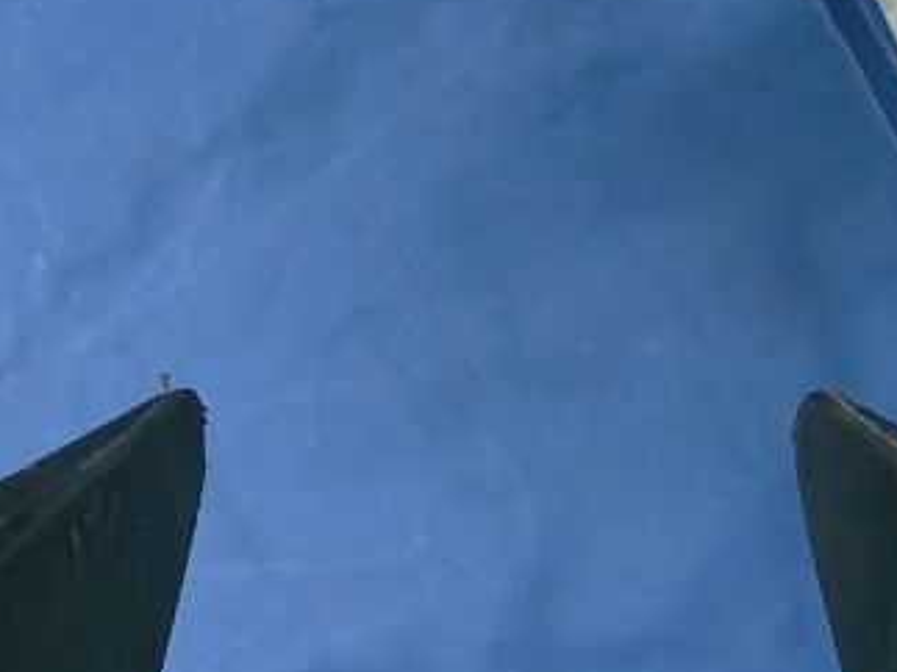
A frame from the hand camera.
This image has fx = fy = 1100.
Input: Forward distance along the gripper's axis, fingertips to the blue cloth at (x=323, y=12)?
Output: 95 mm
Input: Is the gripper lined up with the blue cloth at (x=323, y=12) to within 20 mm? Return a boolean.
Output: False
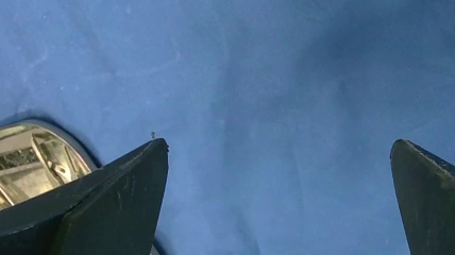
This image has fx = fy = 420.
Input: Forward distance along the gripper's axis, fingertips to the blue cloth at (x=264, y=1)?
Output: 74 mm
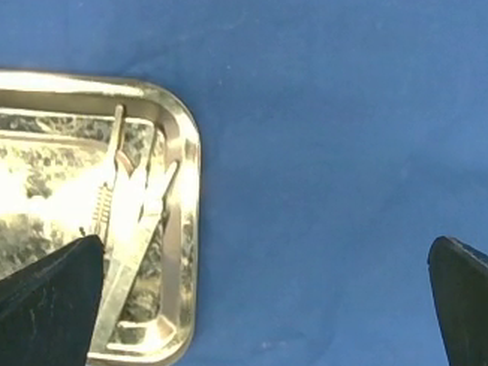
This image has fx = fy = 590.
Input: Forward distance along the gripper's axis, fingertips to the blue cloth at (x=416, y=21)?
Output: 161 mm
